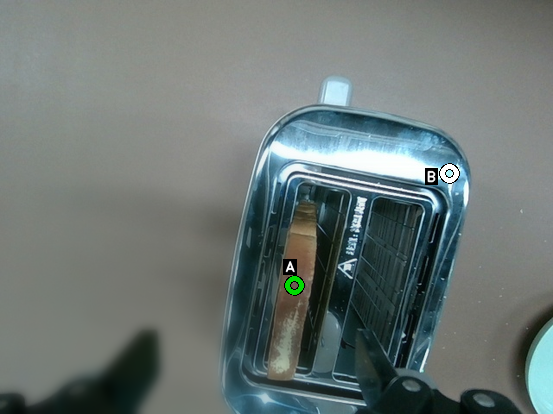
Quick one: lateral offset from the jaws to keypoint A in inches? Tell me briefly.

I'd say 0.7 inches right.

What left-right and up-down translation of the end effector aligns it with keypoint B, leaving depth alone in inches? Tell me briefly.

That's 5.0 inches right and 3.2 inches up.

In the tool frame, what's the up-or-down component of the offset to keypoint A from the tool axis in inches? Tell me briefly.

0.7 inches up in the wrist view.

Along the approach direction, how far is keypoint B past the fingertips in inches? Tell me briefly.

About 2.7 inches, forward only.

